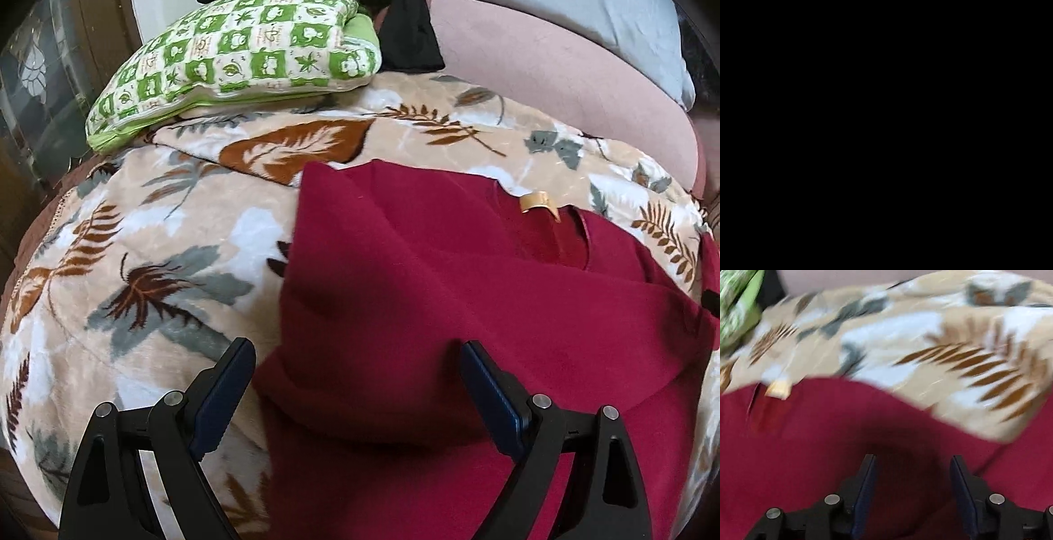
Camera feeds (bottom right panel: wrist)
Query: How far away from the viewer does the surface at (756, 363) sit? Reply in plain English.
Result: 30.7 cm.
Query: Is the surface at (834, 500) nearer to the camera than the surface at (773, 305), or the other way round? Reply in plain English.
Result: Going with the surface at (834, 500).
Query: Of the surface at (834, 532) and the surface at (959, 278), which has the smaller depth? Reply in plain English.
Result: Should be the surface at (834, 532).
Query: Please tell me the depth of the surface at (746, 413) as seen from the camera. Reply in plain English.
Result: Roughly 24.3 cm.
